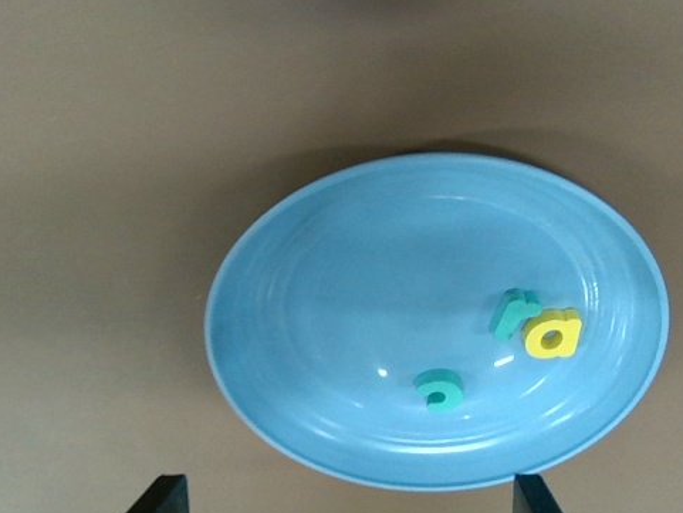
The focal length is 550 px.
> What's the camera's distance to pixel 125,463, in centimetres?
33.6 cm.
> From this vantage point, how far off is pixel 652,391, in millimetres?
272 mm.
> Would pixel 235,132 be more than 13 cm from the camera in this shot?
Yes.
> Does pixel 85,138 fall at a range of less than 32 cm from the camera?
Yes.
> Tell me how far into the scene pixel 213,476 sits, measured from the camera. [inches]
13.3 in.
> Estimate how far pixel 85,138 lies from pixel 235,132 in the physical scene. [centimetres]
5.6 cm.
